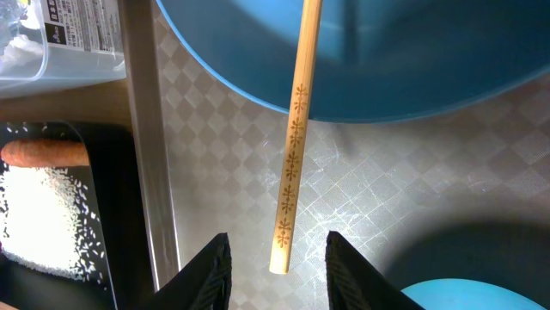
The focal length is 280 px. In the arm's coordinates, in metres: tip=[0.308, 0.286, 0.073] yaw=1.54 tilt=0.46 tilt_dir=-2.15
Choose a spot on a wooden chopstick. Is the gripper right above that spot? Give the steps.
Wooden chopstick: at (298, 111)
Where the gripper would land: (284, 239)
Gap right in the image ≈ 0.001 m
Gap up in the image ≈ 0.047 m
Image right, in the arm's axes = (cos(yaw), sin(yaw)) = (cos(1.54), sin(1.54)) = (0.031, 1.000)
Image up, in the arm's axes = (-sin(yaw), cos(yaw)) = (-1.000, 0.031)
Move = gap right × image right + gap up × image up = 0.001 × (0.031, 1.000) + 0.047 × (-1.000, 0.031) = (-0.047, 0.002) m
New position = tip + move = (0.308, 0.286) + (-0.047, 0.002) = (0.261, 0.288) m
Length of the move = √((-0.047)² + 0.002²) = 0.047 m
Lined up (within 0.02 m)? 0.047 ≥ 0.02, so no
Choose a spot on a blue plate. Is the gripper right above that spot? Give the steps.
Blue plate: at (418, 56)
Where the gripper would land: (284, 239)
Gap right in the image ≈ 0.043 m
Gap up in the image ≈ 0.071 m
Image right, in the arm's axes = (cos(yaw), sin(yaw)) = (cos(1.54), sin(1.54)) = (0.031, 1.000)
Image up, in the arm's axes = (-sin(yaw), cos(yaw)) = (-1.000, 0.031)
Move = gap right × image right + gap up × image up = 0.043 × (0.031, 1.000) + 0.071 × (-1.000, 0.031) = (-0.070, 0.045) m
New position = tip + move = (0.308, 0.286) + (-0.070, 0.045) = (0.238, 0.331) m
Length of the move = √((-0.070)² + 0.045²) = 0.083 m
Lined up (within 0.02 m)? 0.083 ≥ 0.02, so no
